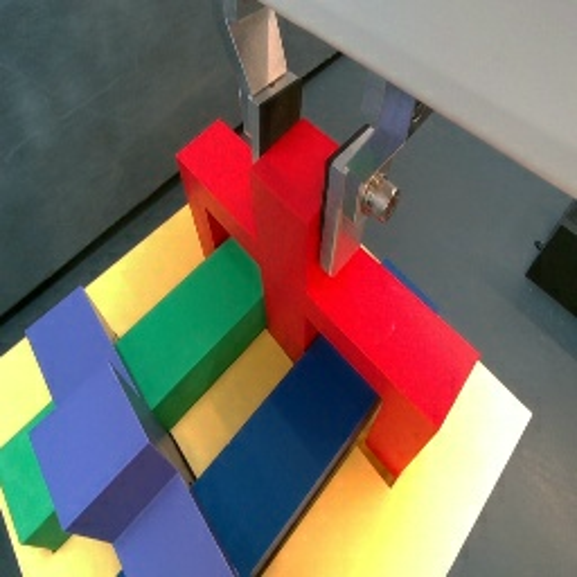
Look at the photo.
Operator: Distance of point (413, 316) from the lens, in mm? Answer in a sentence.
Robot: The depth of point (413, 316) is 141 millimetres.
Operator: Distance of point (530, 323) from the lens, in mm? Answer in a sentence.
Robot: The depth of point (530, 323) is 275 millimetres.
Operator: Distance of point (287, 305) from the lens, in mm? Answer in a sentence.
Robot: The depth of point (287, 305) is 170 millimetres.
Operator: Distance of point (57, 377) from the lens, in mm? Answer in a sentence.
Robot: The depth of point (57, 377) is 159 millimetres.
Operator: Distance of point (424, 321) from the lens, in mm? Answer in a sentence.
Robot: The depth of point (424, 321) is 140 millimetres.
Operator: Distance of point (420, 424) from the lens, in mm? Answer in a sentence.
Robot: The depth of point (420, 424) is 131 millimetres.
